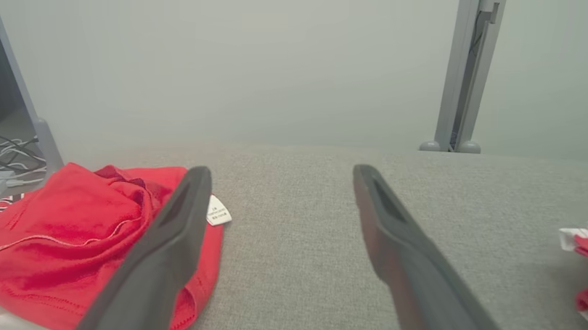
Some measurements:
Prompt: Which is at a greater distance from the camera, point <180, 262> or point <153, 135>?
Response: point <153, 135>

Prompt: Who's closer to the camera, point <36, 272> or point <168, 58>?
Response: point <36, 272>

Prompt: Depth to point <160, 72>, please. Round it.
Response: 76 centimetres

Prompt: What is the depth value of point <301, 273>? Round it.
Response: 27 centimetres

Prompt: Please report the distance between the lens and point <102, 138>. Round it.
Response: 89 centimetres

